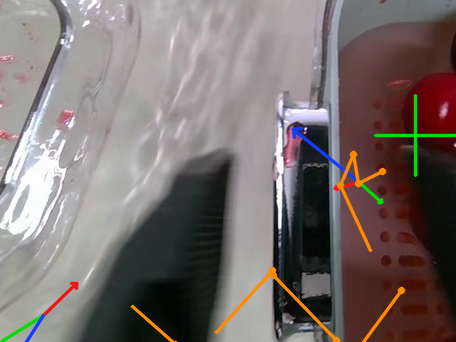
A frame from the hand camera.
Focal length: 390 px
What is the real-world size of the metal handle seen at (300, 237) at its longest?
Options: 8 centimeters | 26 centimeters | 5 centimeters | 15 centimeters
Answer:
5 centimeters
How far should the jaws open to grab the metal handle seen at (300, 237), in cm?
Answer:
1 centimeter
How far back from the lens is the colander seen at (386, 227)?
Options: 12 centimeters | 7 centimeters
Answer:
12 centimeters
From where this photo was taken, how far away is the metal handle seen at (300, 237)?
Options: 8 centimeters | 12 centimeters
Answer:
8 centimeters
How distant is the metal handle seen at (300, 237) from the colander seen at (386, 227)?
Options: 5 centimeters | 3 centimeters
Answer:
5 centimeters
